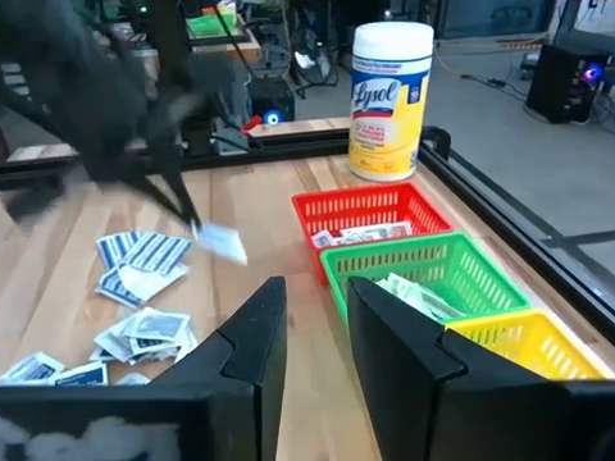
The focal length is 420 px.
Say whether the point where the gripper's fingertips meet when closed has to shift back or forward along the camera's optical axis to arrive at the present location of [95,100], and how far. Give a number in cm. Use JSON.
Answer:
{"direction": "forward", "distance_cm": 15.6}

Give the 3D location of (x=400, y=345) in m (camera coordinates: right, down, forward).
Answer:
(0.017, 0.021, 0.078)

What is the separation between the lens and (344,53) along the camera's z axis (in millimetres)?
4447

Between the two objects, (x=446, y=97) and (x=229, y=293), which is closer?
(x=229, y=293)

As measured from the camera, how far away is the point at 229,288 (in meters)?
0.448

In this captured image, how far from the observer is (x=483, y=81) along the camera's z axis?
416.0cm

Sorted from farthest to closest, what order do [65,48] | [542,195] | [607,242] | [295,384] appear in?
[542,195] > [607,242] > [295,384] > [65,48]

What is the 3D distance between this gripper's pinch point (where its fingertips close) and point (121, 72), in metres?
0.237

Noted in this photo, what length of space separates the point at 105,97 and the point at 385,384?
0.864 feet

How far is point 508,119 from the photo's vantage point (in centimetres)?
334.5

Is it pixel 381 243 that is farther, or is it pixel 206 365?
pixel 381 243

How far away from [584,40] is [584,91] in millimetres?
469

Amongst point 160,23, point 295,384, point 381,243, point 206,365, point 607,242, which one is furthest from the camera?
point 607,242

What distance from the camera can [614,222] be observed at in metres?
2.122

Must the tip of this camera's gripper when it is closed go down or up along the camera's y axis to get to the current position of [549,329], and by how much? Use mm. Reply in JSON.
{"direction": "down", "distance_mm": 59}

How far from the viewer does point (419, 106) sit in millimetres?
593

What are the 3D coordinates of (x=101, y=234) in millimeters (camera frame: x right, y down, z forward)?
(-272, 6, 536)

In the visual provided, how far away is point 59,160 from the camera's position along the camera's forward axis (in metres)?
0.691

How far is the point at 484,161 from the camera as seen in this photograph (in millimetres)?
2725

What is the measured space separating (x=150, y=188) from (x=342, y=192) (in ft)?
0.859

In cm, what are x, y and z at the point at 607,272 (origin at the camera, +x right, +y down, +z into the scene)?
(127.3, 17.7, 181.4)

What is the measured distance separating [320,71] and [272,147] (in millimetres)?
3368

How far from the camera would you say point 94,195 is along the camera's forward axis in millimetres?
629

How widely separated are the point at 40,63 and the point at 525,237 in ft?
1.654

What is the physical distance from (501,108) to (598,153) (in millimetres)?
971

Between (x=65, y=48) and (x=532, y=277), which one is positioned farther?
(x=532, y=277)

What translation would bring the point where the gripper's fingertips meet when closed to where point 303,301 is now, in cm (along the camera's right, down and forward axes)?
(-1.0, 5.5, 32.1)
